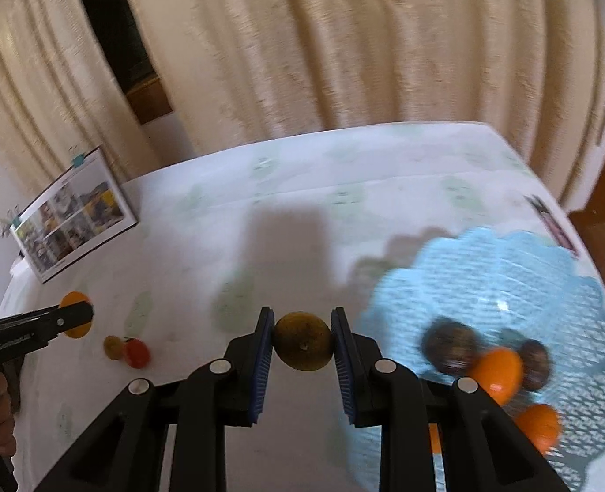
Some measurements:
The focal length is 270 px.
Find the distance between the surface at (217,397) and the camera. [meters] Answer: approximately 0.065 meters
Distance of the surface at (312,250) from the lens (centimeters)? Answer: approximately 26.3 centimeters
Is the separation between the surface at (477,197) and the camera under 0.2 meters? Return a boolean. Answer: false
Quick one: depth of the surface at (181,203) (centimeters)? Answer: approximately 37.6 centimeters
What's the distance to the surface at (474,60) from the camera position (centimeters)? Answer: approximately 42.4 centimeters
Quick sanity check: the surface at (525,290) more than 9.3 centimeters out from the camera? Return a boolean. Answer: true
